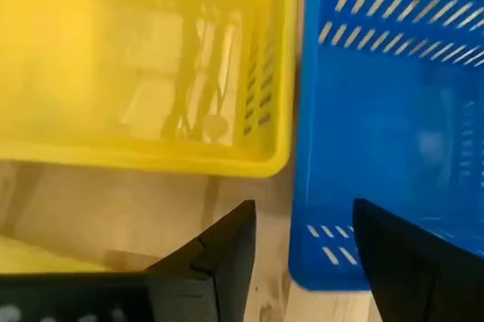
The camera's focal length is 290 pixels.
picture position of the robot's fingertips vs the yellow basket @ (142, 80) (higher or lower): lower
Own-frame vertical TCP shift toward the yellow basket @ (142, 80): up
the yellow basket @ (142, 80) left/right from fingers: 74 millimetres to the left
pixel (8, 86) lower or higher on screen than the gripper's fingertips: higher
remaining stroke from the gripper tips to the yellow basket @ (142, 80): 40 millimetres
